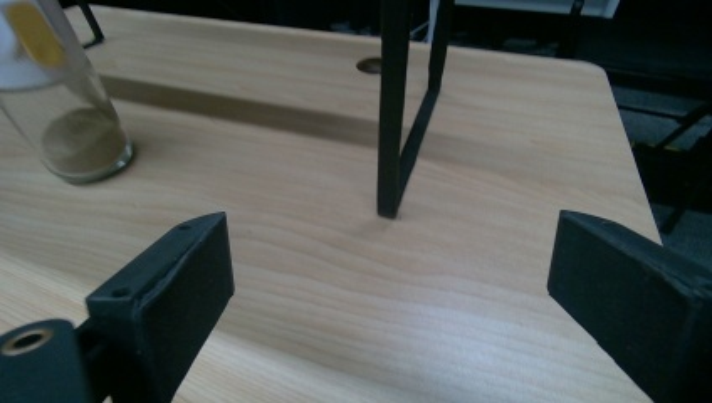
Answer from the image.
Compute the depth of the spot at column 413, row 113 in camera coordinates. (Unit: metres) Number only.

0.334

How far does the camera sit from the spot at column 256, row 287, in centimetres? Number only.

20.1

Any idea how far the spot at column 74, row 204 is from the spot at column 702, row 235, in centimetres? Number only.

140.0

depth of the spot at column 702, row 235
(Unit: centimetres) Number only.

101.5

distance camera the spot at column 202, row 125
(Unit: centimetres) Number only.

32.4

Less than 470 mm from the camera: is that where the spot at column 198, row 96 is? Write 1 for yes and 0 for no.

1

